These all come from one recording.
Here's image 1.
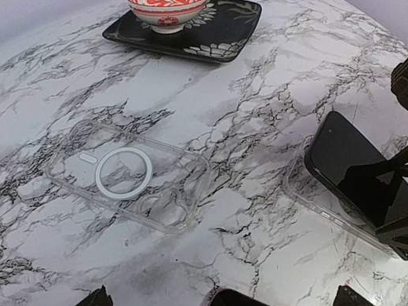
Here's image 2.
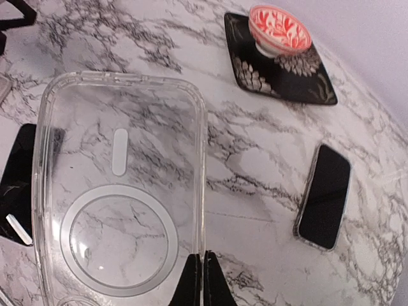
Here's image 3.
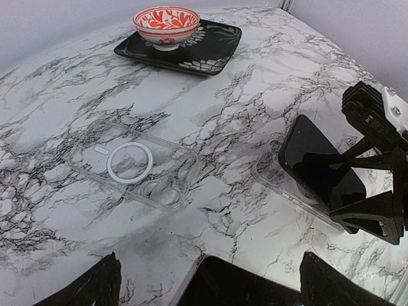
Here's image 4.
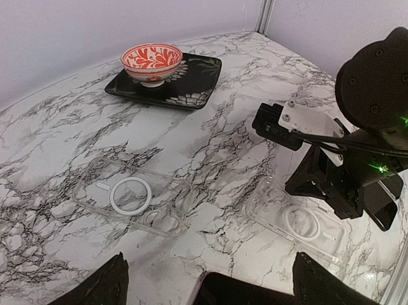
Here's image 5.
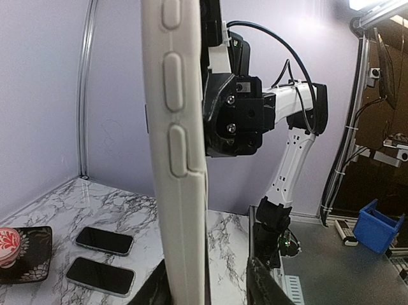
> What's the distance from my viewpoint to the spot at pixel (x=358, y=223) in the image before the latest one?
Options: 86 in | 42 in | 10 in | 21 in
10 in
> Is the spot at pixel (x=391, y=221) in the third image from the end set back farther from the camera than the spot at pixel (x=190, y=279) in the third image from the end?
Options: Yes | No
No
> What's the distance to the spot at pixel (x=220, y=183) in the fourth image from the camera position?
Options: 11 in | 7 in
11 in
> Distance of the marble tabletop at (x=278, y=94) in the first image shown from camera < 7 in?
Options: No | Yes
No
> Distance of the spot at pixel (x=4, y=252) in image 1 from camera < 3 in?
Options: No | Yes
No
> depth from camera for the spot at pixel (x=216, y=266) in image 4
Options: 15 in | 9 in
9 in
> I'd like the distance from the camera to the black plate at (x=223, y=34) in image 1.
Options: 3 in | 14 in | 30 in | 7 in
14 in
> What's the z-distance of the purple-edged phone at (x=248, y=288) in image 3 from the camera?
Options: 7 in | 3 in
7 in
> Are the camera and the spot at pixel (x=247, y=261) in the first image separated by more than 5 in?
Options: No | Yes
Yes
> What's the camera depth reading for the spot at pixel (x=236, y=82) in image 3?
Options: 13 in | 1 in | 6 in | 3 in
13 in
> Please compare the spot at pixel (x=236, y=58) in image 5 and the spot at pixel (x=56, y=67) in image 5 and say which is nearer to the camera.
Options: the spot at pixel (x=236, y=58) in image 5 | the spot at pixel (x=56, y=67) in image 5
the spot at pixel (x=236, y=58) in image 5
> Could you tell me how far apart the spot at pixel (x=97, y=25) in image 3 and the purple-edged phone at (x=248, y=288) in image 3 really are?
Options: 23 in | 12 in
23 in
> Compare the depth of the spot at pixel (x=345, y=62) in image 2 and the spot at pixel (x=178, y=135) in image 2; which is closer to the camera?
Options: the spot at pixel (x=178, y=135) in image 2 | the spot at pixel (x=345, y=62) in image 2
the spot at pixel (x=178, y=135) in image 2
